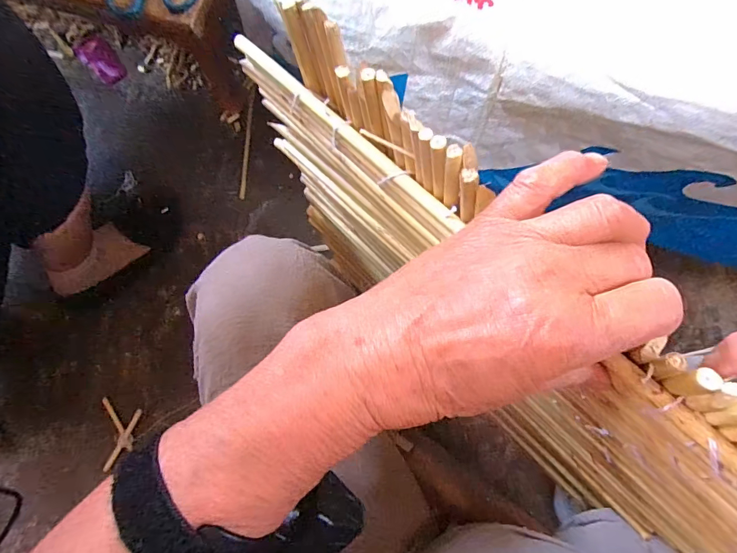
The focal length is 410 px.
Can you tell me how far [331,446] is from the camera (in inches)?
6.10

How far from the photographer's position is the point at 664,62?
0.405m

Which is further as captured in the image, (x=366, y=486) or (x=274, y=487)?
(x=366, y=486)

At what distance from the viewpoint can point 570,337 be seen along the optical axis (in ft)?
0.444

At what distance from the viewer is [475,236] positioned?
6.58 inches

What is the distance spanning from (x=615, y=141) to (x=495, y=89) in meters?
0.147

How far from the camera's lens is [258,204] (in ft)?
2.304

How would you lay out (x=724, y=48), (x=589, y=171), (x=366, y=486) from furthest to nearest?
(x=724, y=48)
(x=366, y=486)
(x=589, y=171)

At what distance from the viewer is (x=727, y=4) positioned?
41.3 cm

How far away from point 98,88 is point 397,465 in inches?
30.55

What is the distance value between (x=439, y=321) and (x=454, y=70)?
1.224 feet

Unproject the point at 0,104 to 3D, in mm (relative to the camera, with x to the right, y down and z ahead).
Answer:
(-321, -150, 354)

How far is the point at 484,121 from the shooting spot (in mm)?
459

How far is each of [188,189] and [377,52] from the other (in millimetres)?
404

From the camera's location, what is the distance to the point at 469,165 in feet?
0.643

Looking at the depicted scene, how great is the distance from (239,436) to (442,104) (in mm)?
421

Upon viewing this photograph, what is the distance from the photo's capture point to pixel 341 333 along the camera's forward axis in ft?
0.531

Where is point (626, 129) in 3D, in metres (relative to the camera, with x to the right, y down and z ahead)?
(0.272, -0.156, 0.428)

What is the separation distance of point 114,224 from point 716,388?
705 mm

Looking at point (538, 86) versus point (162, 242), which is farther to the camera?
point (162, 242)

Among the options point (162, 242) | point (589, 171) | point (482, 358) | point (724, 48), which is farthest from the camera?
point (162, 242)

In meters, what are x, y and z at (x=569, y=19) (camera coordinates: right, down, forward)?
(0.205, -0.261, 0.412)

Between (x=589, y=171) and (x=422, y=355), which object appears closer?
(x=422, y=355)
